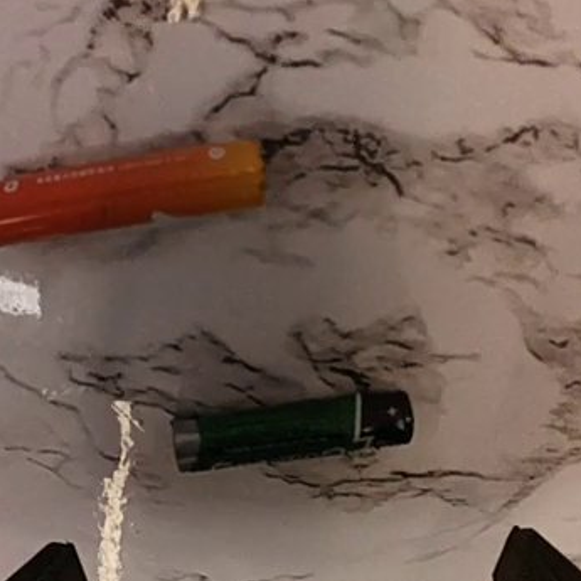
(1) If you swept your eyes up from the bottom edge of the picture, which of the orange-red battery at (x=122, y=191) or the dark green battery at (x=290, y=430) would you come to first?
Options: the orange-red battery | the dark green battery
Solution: the dark green battery
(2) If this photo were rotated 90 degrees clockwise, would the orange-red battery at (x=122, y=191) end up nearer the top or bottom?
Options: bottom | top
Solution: top
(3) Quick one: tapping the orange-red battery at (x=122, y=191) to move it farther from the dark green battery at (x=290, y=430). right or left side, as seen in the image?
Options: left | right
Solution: right
